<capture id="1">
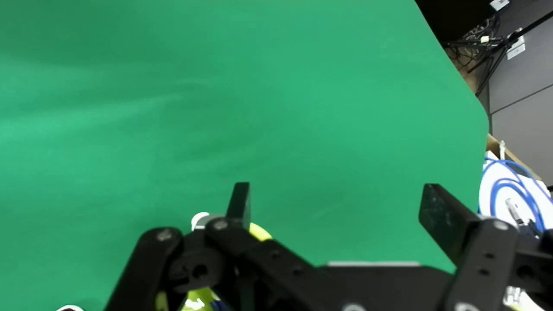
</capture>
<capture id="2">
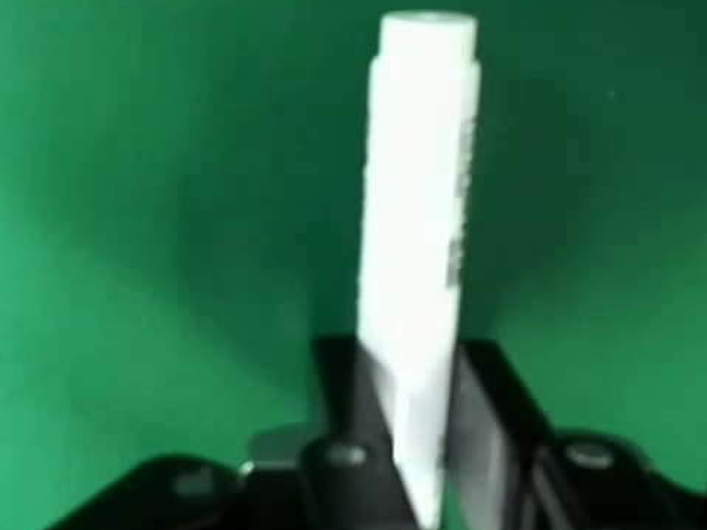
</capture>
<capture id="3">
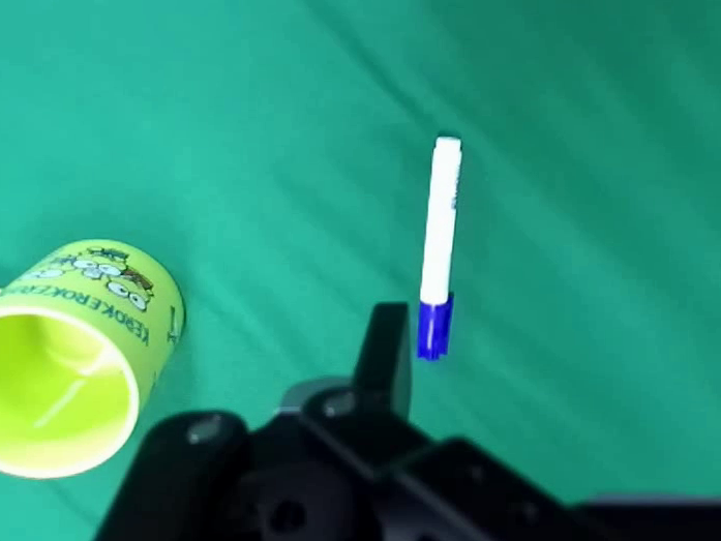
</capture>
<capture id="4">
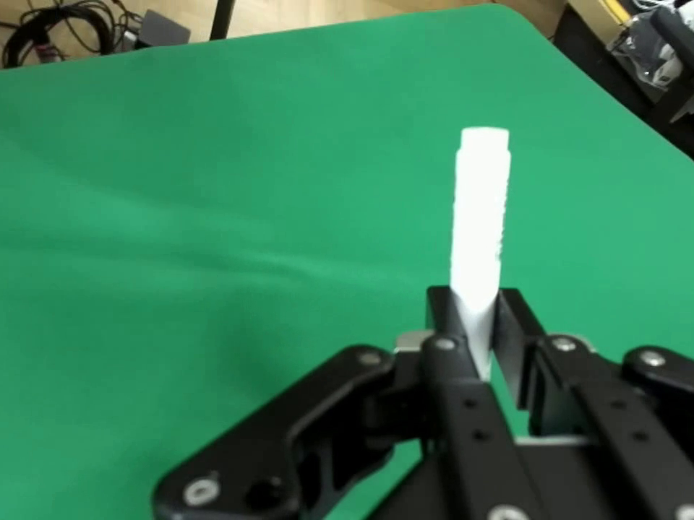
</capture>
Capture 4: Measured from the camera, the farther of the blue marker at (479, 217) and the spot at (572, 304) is the spot at (572, 304).
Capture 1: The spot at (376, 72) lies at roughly 56.3 centimeters from the camera.
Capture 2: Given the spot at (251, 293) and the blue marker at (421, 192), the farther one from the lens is the spot at (251, 293).
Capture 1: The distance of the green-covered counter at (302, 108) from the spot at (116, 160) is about 24.6 centimeters.
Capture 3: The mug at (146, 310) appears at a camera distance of 39.7 centimeters.
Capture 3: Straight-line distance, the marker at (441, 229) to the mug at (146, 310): 15.7 centimeters.
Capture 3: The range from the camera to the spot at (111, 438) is 38.4 centimeters.
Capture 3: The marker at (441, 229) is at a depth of 42.3 centimeters.
